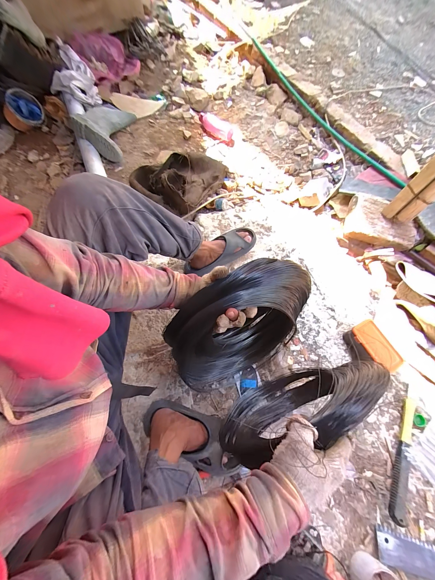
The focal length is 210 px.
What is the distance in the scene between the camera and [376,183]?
1.01 meters

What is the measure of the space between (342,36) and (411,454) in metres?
1.98

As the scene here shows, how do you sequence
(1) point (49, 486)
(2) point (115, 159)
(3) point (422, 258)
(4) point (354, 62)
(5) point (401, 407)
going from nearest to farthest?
(1) point (49, 486), (5) point (401, 407), (3) point (422, 258), (2) point (115, 159), (4) point (354, 62)

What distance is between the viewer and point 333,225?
1007mm

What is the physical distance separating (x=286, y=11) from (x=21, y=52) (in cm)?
143.2

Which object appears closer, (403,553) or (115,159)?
(403,553)

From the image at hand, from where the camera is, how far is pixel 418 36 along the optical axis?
1210 mm

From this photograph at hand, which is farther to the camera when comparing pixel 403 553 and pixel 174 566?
pixel 403 553

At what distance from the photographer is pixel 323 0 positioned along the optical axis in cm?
125.8

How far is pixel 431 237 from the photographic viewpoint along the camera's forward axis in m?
0.88

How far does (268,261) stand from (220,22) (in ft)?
5.17

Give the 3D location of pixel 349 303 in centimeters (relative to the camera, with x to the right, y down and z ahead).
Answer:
(43.5, 4.3, 69.6)

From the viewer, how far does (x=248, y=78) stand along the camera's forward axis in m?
1.25

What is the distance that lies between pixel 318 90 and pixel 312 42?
0.33 metres

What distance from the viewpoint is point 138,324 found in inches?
25.51

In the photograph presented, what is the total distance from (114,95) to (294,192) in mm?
1103

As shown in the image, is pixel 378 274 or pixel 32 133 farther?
pixel 32 133

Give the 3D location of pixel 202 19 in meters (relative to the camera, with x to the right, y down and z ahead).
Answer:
(-0.081, -1.445, 1.134)

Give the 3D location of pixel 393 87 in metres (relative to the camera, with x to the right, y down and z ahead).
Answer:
(0.922, -1.060, 1.109)

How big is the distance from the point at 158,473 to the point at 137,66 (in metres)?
1.70

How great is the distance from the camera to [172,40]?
117.5cm

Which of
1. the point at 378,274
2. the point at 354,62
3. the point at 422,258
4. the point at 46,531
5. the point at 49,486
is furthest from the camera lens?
the point at 354,62

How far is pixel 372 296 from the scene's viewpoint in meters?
0.71
